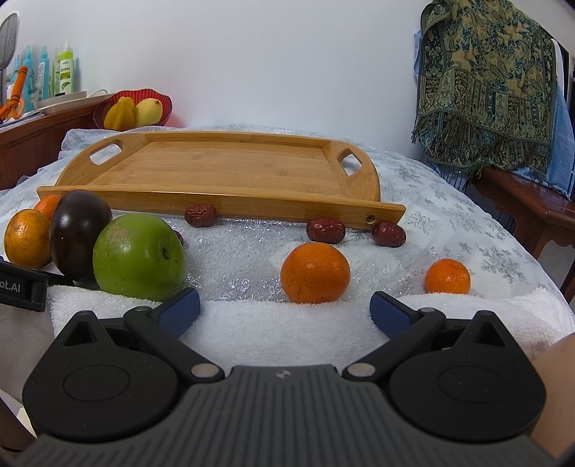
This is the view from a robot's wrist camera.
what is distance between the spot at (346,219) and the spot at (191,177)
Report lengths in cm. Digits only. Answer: 17.6
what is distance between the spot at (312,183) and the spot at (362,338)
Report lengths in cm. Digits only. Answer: 20.4
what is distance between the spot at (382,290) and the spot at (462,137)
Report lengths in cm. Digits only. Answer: 67.0
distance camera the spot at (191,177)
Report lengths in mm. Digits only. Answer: 284
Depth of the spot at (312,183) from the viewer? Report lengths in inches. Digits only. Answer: 11.8
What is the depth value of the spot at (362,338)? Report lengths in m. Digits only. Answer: 0.126
